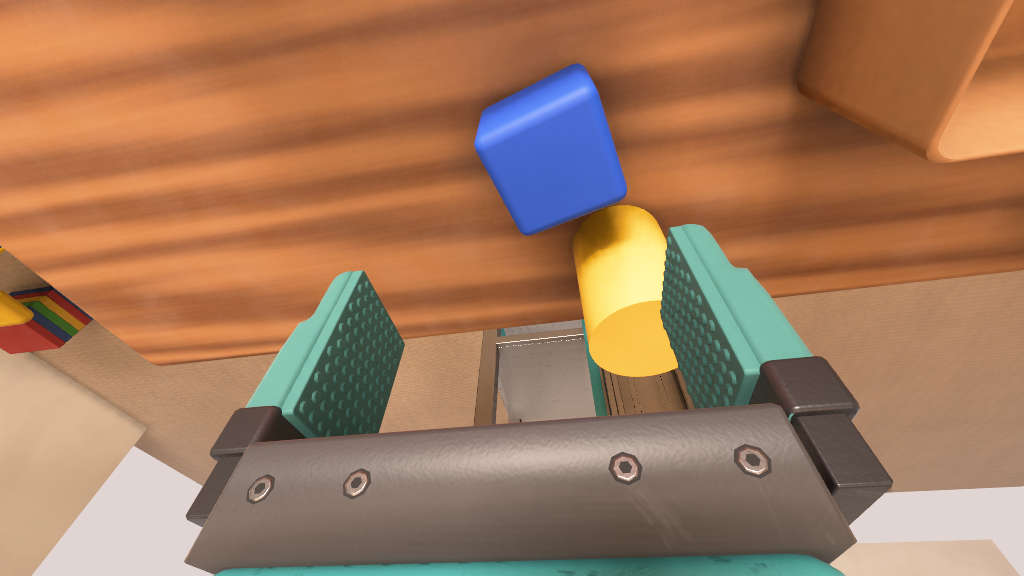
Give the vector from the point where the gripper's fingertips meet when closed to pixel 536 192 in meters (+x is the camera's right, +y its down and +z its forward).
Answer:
(0.010, -0.049, 0.059)

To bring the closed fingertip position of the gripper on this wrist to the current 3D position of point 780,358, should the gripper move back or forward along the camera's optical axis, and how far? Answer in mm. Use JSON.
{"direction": "back", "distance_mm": 58}

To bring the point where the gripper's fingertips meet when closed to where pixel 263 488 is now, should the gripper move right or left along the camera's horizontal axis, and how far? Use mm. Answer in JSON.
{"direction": "left", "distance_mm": 44}

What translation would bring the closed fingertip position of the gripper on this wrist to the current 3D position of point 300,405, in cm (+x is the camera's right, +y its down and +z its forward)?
(-5.1, 2.5, -4.2)

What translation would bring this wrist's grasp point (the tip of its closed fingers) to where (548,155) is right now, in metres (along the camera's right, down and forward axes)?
(0.015, -0.063, 0.047)

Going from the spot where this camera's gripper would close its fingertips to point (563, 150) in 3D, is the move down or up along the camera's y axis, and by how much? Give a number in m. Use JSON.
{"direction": "up", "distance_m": 0.065}

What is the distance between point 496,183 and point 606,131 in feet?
0.18

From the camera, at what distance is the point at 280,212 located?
0.26 m

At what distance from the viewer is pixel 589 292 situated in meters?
0.21

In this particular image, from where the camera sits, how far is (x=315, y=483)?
65 mm

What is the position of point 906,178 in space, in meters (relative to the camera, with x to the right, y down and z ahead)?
(0.239, -0.066, 0.234)

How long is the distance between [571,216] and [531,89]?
66mm

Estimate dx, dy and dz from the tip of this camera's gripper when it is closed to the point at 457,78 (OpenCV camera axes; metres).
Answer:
(-0.031, -0.112, 0.072)

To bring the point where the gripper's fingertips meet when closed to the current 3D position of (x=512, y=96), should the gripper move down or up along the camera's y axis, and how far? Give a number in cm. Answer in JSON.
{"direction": "up", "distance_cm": 10.1}

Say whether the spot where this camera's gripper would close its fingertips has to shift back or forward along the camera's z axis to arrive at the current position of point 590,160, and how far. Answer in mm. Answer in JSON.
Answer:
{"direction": "forward", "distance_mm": 48}

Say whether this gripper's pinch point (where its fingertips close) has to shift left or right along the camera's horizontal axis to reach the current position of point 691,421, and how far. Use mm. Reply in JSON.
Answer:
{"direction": "right", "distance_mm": 26}

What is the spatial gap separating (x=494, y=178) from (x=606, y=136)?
0.06 meters

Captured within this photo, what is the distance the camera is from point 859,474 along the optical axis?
0.190 ft

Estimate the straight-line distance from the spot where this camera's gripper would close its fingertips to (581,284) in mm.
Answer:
108

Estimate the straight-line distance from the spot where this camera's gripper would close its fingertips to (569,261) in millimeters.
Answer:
156
